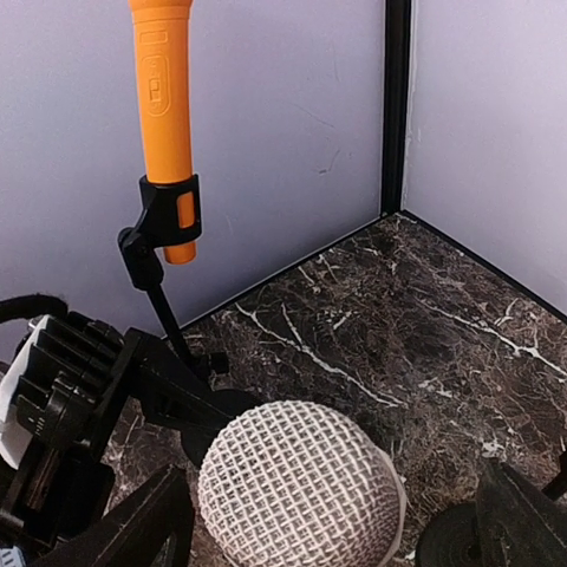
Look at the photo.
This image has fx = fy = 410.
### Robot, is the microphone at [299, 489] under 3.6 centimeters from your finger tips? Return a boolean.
true

